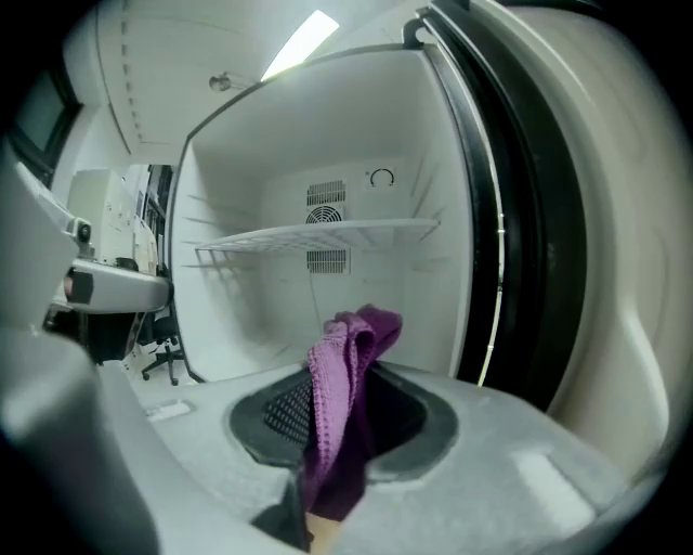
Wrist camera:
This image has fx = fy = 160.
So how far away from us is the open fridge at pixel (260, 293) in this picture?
The depth is 37.8cm.
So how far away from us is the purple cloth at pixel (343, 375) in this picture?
The depth is 8.0cm.
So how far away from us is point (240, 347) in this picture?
The depth is 29.4cm.
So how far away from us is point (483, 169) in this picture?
The depth is 7.7cm.
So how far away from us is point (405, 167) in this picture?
The depth is 27.3cm.
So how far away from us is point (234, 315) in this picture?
The depth is 30.2cm.
